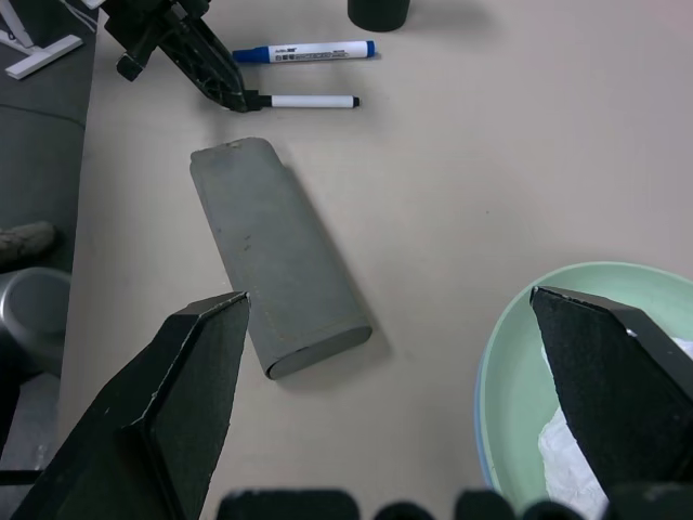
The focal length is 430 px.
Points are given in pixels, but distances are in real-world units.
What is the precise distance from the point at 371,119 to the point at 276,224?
139 millimetres

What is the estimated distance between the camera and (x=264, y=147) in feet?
0.980

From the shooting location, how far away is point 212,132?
0.327 metres

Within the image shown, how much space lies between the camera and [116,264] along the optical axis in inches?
10.17

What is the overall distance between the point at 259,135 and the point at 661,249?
30.4 centimetres

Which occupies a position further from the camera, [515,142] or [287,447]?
[515,142]

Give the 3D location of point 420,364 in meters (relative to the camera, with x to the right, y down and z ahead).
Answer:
(0.045, 0.056, 0.236)

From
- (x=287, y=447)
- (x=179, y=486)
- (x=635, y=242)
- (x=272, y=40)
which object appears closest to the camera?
(x=179, y=486)

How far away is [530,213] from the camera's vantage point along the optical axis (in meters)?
0.305

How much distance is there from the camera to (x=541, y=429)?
8.44 inches

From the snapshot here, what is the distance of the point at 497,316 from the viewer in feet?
0.844

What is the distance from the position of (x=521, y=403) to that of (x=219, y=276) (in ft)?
0.603

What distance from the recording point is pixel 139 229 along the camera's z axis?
27.4 cm

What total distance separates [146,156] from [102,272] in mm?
100

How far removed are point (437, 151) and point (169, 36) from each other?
208mm

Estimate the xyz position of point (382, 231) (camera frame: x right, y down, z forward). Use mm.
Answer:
(29, -21, 285)

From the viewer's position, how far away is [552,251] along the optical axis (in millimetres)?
288

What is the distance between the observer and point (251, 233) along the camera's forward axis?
260 millimetres

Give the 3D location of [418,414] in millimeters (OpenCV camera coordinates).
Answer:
(41, 79, 221)

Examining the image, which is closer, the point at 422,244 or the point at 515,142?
the point at 422,244

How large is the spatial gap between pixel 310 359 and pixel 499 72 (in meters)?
0.333

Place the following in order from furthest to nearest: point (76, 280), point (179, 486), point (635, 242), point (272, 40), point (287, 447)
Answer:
1. point (272, 40)
2. point (635, 242)
3. point (76, 280)
4. point (287, 447)
5. point (179, 486)

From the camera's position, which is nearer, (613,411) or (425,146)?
(613,411)
